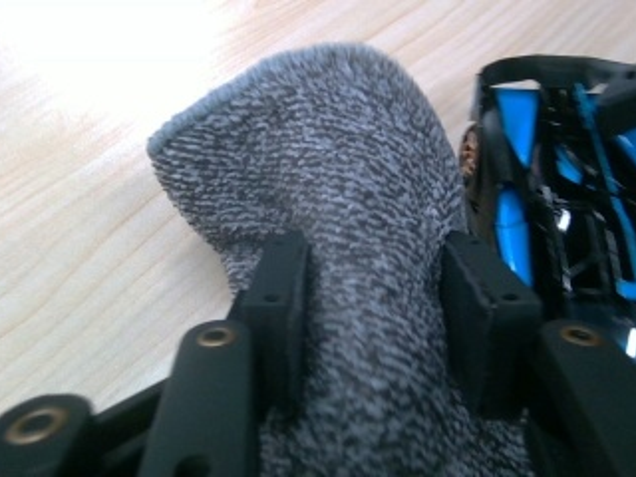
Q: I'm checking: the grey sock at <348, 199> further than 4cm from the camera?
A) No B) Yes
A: B
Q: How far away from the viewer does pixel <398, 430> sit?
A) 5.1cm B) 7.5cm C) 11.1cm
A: B
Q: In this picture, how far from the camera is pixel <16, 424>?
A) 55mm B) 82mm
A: A
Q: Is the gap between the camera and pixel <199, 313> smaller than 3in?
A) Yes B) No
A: B
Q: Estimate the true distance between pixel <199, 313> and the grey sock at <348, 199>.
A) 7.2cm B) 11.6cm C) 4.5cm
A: A
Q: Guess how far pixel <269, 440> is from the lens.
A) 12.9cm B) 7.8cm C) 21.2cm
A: B
